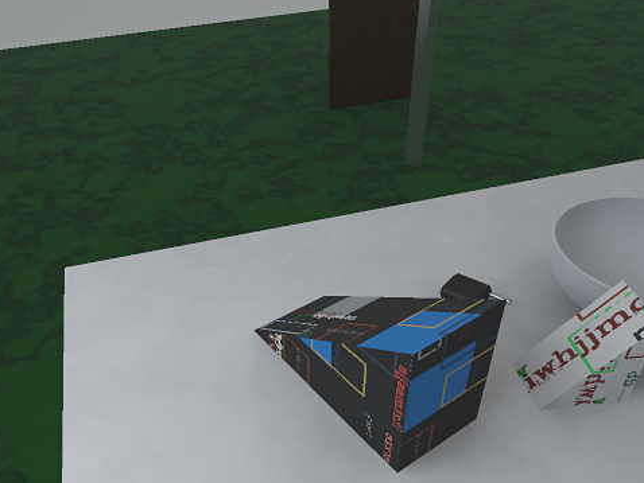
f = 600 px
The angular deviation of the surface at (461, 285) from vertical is 88 degrees.
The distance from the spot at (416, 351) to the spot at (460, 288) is 20.4 cm.
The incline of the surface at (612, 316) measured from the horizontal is 49 degrees.
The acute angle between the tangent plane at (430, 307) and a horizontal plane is 32 degrees.
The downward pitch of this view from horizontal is 34 degrees.
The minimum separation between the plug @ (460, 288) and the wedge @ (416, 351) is 7.3 cm.
